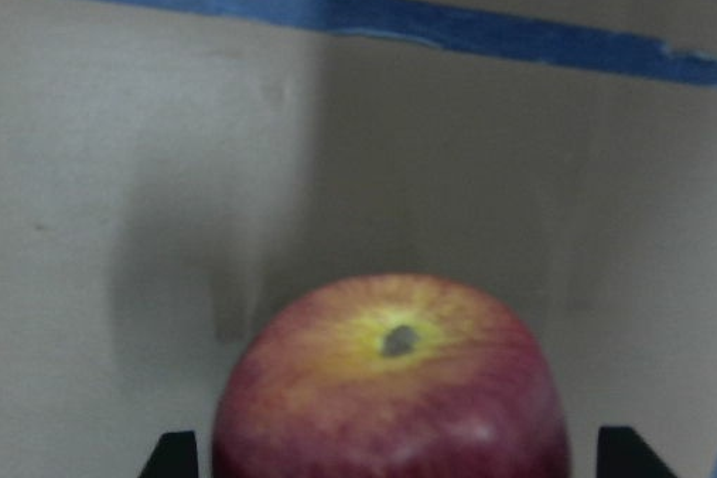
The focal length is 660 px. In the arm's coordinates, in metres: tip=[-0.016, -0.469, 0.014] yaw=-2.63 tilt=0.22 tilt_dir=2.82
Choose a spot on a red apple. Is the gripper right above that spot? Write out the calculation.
Red apple: at (389, 415)
Spot straight below the gripper: (392, 444)
Offset right in the image ≈ -0.004 m
Offset up in the image ≈ 0.018 m
Image right, in the arm's axes = (cos(yaw), sin(yaw)) = (cos(-2.63), sin(-2.63)) = (-0.872, -0.490)
Image up, in the arm's axes = (-sin(yaw), cos(yaw)) = (0.490, -0.872)
Move = offset right × image right + offset up × image up = -0.004 × (-0.872, -0.490) + 0.018 × (0.490, -0.872) = (0.012, -0.014) m
Target = tip + move = (-0.016, -0.469) + (0.012, -0.014) = (-0.004, -0.483) m
Distance to move = √(0.012² + (-0.014)²) = 0.018 m
Lined up (within 0.02 m)? 0.018 < 0.02, so yes
